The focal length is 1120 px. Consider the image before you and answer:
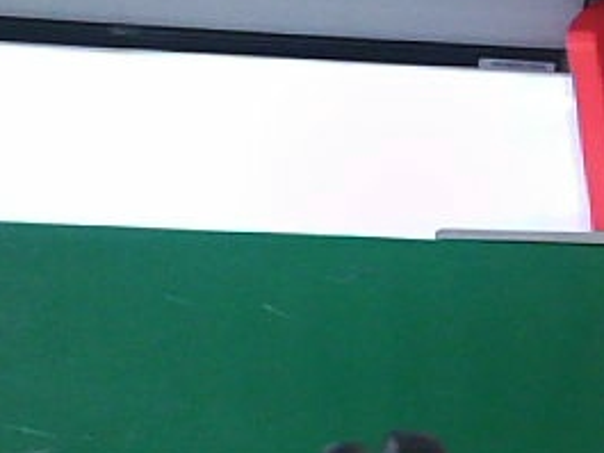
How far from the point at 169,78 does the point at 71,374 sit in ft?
0.751

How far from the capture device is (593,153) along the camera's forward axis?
0.468 m

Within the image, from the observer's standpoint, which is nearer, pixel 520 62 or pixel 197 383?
pixel 197 383

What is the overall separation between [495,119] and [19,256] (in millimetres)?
244

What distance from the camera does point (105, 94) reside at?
541 millimetres

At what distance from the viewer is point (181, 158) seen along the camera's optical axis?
512 millimetres

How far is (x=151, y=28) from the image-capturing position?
1.861 ft

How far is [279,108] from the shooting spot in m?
0.534

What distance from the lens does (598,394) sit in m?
0.347

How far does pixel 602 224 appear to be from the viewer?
0.441m

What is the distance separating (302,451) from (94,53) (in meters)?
0.291

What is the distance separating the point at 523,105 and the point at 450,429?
0.778ft

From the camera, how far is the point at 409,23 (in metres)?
0.547

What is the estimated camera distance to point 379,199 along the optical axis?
19.46 inches

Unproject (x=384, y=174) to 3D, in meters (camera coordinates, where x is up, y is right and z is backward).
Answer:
(0.024, 0.037, -0.505)

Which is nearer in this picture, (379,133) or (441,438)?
(441,438)

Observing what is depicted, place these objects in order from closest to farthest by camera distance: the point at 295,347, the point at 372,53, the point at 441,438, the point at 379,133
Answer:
1. the point at 441,438
2. the point at 295,347
3. the point at 379,133
4. the point at 372,53

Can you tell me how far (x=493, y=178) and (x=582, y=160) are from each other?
0.048 meters

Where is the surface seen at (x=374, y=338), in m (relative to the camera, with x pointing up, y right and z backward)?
(-0.036, 0.024, -0.362)

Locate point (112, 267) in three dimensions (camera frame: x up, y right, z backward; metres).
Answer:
(-0.014, -0.063, -0.380)

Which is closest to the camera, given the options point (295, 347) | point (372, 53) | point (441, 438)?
point (441, 438)

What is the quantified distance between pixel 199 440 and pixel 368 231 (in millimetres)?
168

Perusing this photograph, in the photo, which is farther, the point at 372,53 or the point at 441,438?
the point at 372,53
